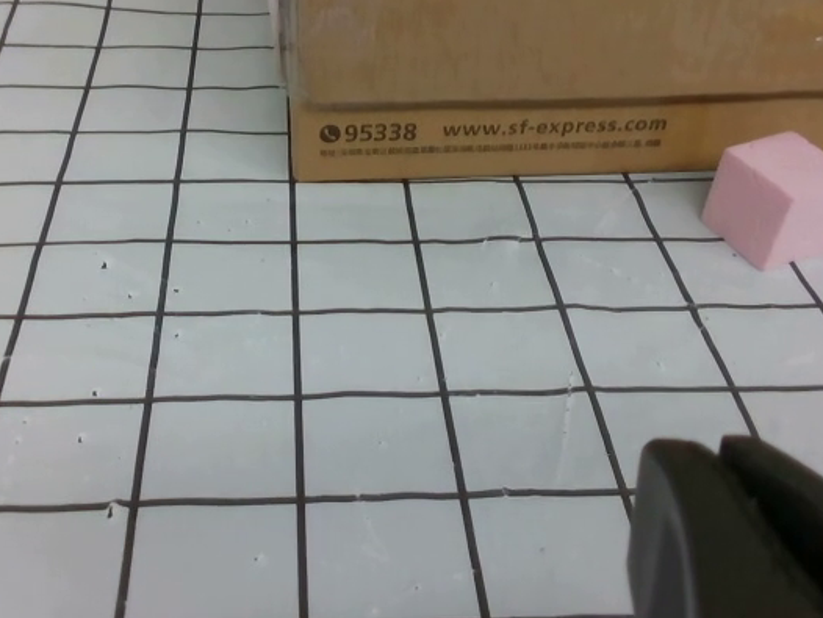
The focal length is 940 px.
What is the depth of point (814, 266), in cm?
36.6
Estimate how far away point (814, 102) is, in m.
0.388
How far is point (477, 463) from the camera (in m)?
0.289
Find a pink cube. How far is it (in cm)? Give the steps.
Position in the image: (778, 199)
Edge pixels: (739, 253), (814, 144)
Span in pixels = √((814 - 739)² + (253 - 144)²) = 132 px
True span ≈ 5.0 cm
Distance = focal length × true span / span in pixels = 940 × 5.0 / 132 = 35.6 cm
